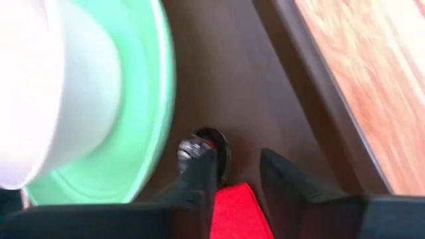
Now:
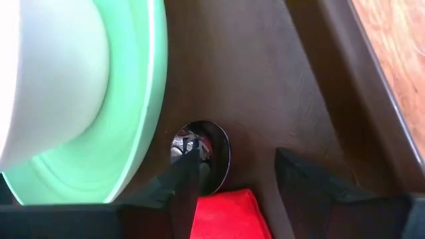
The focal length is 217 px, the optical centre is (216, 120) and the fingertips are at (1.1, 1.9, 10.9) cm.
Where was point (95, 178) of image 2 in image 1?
[109, 186]
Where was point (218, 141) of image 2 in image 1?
[220, 143]
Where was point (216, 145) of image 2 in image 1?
[218, 147]
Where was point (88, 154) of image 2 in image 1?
[102, 165]
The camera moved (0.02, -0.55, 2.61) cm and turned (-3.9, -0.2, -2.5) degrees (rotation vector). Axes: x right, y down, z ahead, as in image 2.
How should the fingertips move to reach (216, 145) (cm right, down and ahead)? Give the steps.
In image 1: (218, 147)
Lens distortion: small
Without the rotation = (218, 147) rotated by (3.9, 0.2, 2.5) degrees = (218, 132)
Parallax in y = 132 - 145 = -13 px
Pixels from centre = 132 - 120 = 12 px
Depth = (focal length * move down - pixels from centre * move ahead) / parallax = (217 * (-0.55) - 12 * 2.61) / (-13) = (-119.35 - 31.32) / (-13) = -150.67 / (-13) = 11.6 cm
Right of the camera = (x - centre x) * depth / focal length = (216 - 216) * 11.6 / 217 = 0.0 cm
Down from the camera = (y - centre y) * depth / focal length = (145 - 120) * 11.6 / 217 = 1.3 cm
From the fingertips = (right, down, depth) - fingertips = (0.0, 1.3, 11.6) - (1.1, 1.9, 10.9) = (-1.1, -0.6, 0.7) cm
If I closed now, would that point be between the fingertips? maybe
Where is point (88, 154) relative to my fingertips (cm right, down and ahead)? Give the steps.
In image 1: (102, 165)
Lens distortion: small
Without the rotation = (102, 165) rotated by (3.9, 0.2, 2.5) degrees = (103, 145)
Parallax in x = 103 - 88 = 15 px
Pixels from centre = 103 - 216 = -113 px
Depth = (focal length * move right - pixels from centre * move ahead) / parallax = (217 * 0.02 - (-113) * 2.61) / 15 = (4.34 - (-294.93)) / 15 = 299.27 / 15 = 20.0 cm
Right of the camera ≈ -12.0 cm
Down from the camera ≈ 3.2 cm
From the fingertips = (right, down, depth) - fingertips = (-12.0, 3.2, 20.0) - (1.1, 1.9, 10.9) = (-13.1, 1.3, 9.1) cm
If I closed now, would that point be between the fingertips? no
